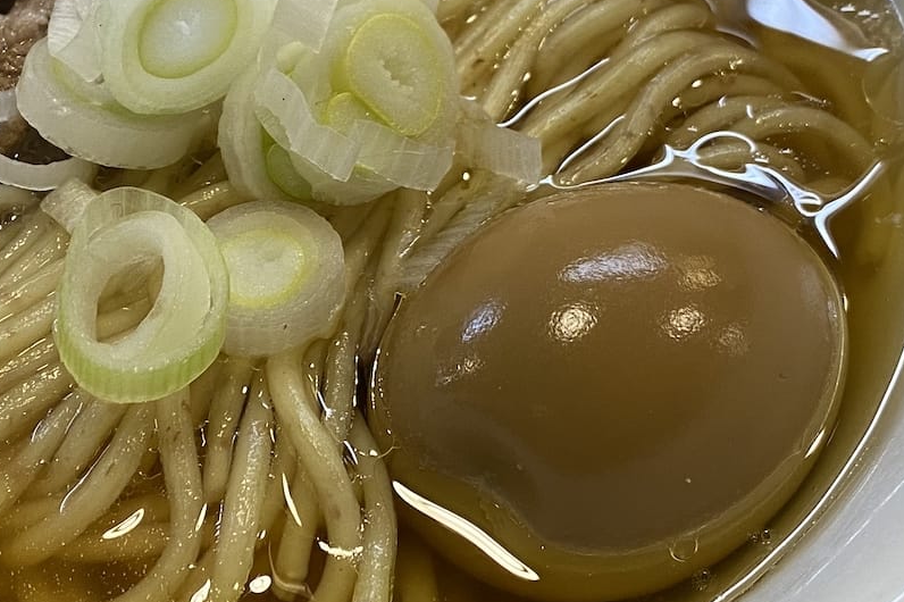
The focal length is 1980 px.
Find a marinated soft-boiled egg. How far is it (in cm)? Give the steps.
Location: (611, 387)
Edges: (401, 485), (834, 281)
Apparent size = sqrt((834 - 401)^2 + (485 - 281)^2) = 479 px
Actual size: about 5.1 cm
Depth = focal length * actual size / apparent size = 1980 * 5.1 / 479 = 21.1 cm
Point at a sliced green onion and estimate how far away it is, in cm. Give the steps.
Location: (169, 314)
Edges: (132, 400), (148, 192)
Apparent size = sqrt((148 - 132)^2 + (400 - 192)^2) = 209 px
Actual size: about 2.3 cm
Depth = focal length * actual size / apparent size = 1980 * 2.3 / 209 = 21.8 cm
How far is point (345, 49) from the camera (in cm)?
22.5
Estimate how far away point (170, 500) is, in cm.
22.6
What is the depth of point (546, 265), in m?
0.22
